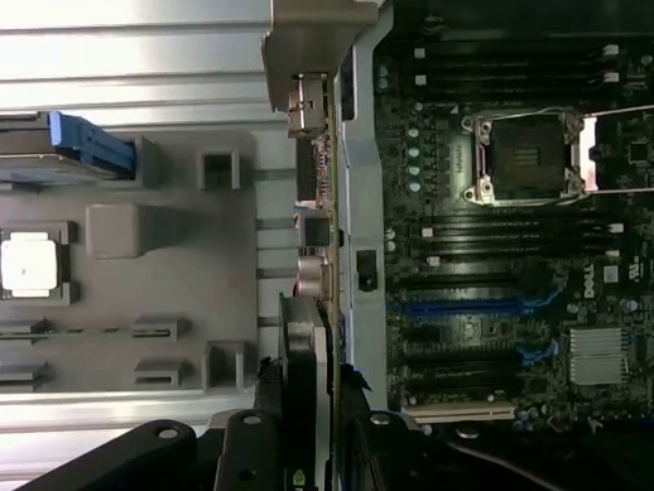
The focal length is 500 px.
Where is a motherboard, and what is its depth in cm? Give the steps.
Location: (538, 206)
Opposite edges: (532, 42), (532, 429)
Apparent size = 429 − 42 = 387 px
Actual size ≈ 30.5 cm
Distance from the camera = focal length × actual size ÷ apparent size = 500 × 30.5 ÷ 387 = 39.4 cm
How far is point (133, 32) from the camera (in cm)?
39.9
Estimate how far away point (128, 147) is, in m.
0.352
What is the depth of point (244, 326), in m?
0.404
